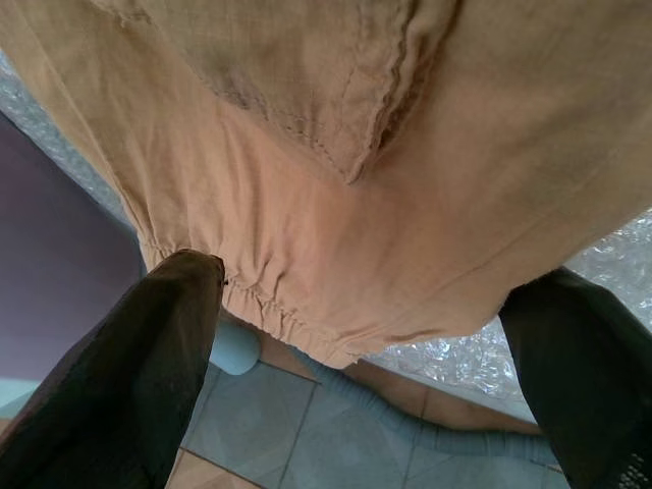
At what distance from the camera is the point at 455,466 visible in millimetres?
618

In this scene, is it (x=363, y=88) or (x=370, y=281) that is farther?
(x=370, y=281)

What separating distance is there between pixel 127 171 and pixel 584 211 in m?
0.178

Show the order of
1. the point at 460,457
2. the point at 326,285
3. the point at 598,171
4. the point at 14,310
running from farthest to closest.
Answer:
the point at 460,457, the point at 14,310, the point at 326,285, the point at 598,171

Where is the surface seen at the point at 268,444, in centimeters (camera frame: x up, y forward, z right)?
(-36.4, 71.4, -10.0)

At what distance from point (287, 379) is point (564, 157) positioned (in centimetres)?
75.3

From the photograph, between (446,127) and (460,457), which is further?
(460,457)

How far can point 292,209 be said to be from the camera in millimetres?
125

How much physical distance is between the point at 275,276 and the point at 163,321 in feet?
0.298

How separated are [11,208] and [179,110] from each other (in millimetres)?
305

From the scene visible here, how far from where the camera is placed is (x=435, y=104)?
2.70 inches

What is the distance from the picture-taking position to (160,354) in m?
0.065

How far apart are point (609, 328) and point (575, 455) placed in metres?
0.025

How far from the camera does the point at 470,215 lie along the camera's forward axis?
75mm

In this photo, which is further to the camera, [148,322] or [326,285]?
[326,285]

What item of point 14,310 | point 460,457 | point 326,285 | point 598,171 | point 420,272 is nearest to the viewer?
point 598,171

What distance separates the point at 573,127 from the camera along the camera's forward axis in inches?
2.37

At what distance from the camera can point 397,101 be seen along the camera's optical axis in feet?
0.227

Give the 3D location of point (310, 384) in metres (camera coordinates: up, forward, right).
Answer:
(-0.268, 0.741, -0.027)

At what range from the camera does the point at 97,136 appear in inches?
6.80

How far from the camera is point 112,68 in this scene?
147 millimetres

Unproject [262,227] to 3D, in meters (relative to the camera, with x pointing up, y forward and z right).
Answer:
(0.003, 0.146, -0.022)

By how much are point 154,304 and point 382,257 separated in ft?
0.173
